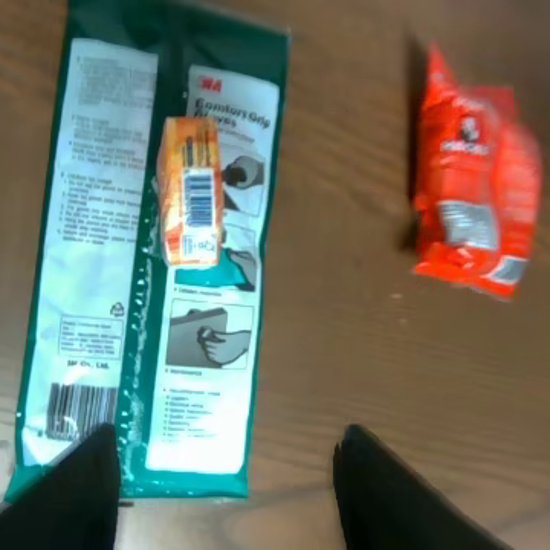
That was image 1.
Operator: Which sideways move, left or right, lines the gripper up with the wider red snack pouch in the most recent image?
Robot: Right.
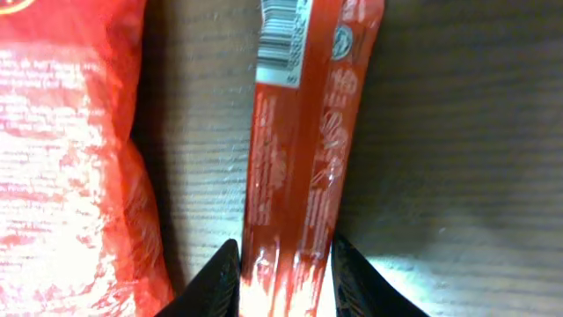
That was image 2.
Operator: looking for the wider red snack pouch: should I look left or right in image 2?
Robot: Left.
